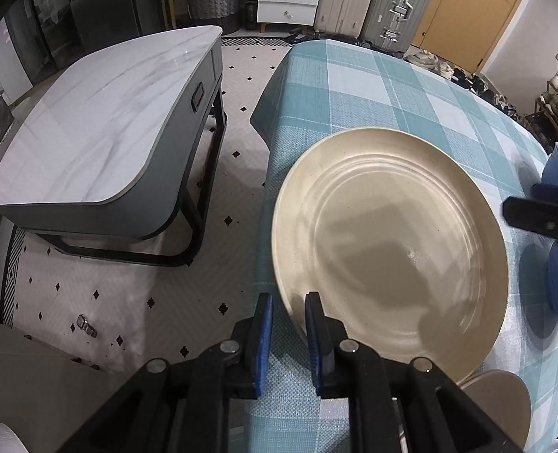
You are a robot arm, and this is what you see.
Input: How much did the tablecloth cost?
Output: Can't tell from the photo.
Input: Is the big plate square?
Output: No, the big plate is round.
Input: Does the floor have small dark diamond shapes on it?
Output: Yes, the pale floor is dotted with small dark diamonds.
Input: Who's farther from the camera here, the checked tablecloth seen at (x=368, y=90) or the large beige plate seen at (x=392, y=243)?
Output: The checked tablecloth.
